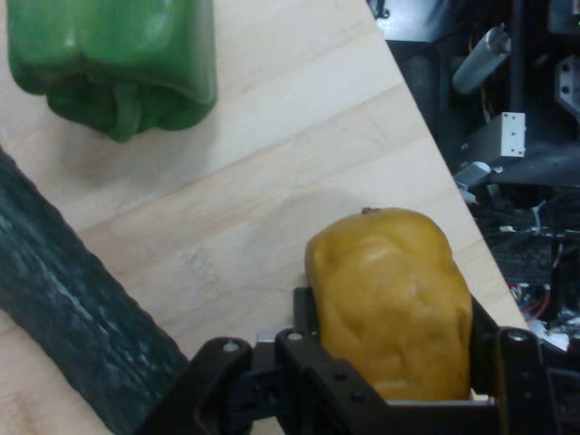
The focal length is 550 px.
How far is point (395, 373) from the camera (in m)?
0.154
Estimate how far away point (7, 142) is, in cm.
22.6
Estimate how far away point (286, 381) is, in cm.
13.6
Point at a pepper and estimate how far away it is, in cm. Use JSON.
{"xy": [112, 59], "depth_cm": 16.5}
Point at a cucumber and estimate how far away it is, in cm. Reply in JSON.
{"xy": [64, 318], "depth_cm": 18.7}
